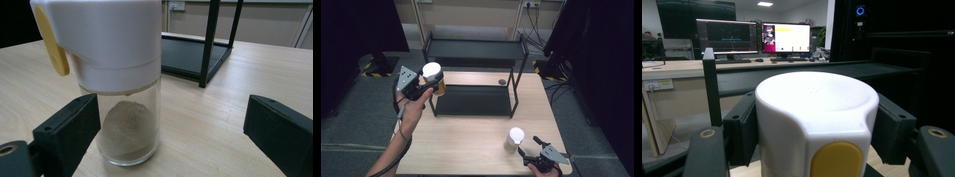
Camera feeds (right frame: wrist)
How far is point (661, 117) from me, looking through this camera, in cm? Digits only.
126.4
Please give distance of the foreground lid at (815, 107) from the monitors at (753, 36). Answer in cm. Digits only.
197.8
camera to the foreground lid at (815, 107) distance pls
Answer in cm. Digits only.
6.7
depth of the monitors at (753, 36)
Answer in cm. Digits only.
187.1
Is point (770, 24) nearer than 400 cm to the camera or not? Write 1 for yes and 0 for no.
1
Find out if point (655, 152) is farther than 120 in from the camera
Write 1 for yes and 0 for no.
0
